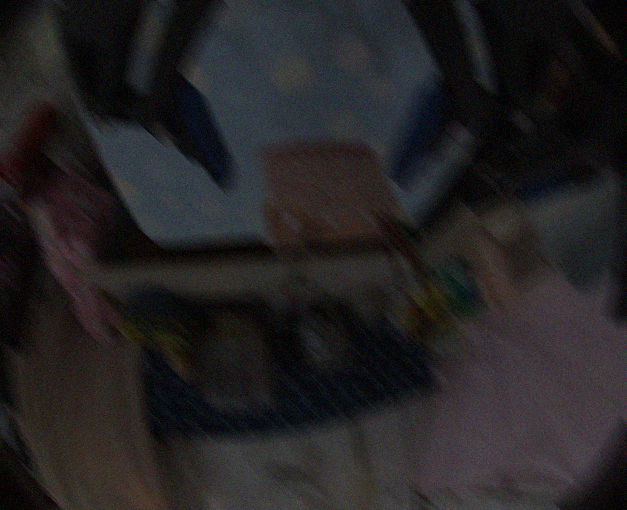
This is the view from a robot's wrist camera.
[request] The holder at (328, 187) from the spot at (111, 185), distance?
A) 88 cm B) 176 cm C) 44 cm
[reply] A) 88 cm
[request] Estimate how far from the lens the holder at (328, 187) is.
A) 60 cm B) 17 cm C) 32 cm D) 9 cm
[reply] C) 32 cm
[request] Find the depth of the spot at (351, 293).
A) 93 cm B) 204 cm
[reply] A) 93 cm
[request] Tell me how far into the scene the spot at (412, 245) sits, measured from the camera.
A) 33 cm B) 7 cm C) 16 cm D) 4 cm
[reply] A) 33 cm
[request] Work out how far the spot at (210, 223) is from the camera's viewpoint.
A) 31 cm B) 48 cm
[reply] B) 48 cm
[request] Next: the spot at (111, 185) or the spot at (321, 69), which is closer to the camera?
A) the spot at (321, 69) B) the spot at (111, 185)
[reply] A) the spot at (321, 69)
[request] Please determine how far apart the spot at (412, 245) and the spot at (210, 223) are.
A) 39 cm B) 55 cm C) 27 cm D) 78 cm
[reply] A) 39 cm
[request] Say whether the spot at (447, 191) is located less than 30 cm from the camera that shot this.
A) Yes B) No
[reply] B) No
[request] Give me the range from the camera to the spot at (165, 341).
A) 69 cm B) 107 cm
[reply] A) 69 cm
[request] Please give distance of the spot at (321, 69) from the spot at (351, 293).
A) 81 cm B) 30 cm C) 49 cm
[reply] A) 81 cm
